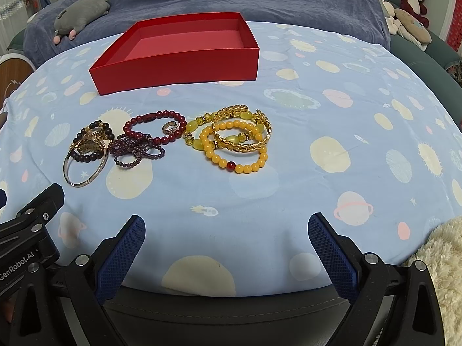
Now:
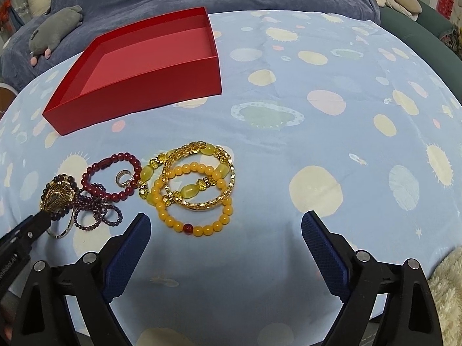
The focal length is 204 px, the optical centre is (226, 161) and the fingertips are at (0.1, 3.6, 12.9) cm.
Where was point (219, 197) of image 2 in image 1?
[258, 144]
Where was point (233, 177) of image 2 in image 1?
[269, 132]
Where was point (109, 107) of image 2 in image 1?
[153, 75]
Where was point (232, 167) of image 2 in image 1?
[269, 125]
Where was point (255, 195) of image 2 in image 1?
[284, 150]
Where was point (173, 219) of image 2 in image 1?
[219, 157]
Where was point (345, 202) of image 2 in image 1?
[352, 165]
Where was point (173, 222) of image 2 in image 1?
[218, 159]
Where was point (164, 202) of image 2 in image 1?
[210, 144]
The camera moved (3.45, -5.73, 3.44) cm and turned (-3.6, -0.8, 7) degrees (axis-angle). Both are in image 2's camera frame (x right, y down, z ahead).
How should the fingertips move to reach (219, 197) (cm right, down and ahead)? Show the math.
In image 1: (258, 144)
Lens distortion: small
Corrected for the turn = (258, 144) rotated by (3.6, 0.8, -7) degrees = (258, 127)
Shift in y = 127 - 197 = -70 px
Pixels from centre = 127 - 161 = -34 px
Depth = (focal length · move down - pixels from centre · move ahead) / shift = (204 · (-5.73) - (-34) · 3.44) / (-70) = (-1168.92 - (-116.96)) / (-70) = -1051.96 / (-70) = 15.0 cm
Right of the camera = (x - centre x) · depth / focal length = (219 - 226) · 15.0 / 204 = -0.5 cm
Down from the camera = (y - centre y) · depth / focal length = (197 - 161) · 15.0 / 204 = 2.6 cm
From the fingertips = (right, down, depth) - fingertips = (-0.5, 2.6, 15.0) - (0.1, 3.6, 12.9) = (-0.6, -1.0, 2.1) cm
Would closing now pinch that exact spot? no
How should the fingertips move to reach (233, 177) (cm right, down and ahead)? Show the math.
In image 1: (269, 132)
Lens distortion: small
Corrected for the turn = (269, 132) rotated by (3.6, 0.8, -7) degrees = (268, 113)
Shift in y = 113 - 177 = -64 px
Pixels from centre = 113 - 161 = -48 px
Depth = (focal length · move down - pixels from centre · move ahead) / shift = (204 · (-5.73) - (-48) · 3.44) / (-64) = (-1168.92 - (-165.12)) / (-64) = -1003.8 / (-64) = 15.7 cm
Right of the camera = (x - centre x) · depth / focal length = (233 - 226) · 15.7 / 204 = 0.5 cm
Down from the camera = (y - centre y) · depth / focal length = (177 - 161) · 15.7 / 204 = 1.2 cm
From the fingertips = (right, down, depth) - fingertips = (0.5, 1.2, 15.7) - (0.1, 3.6, 12.9) = (0.4, -2.4, 2.8) cm
Would closing now pinch that exact spot? no
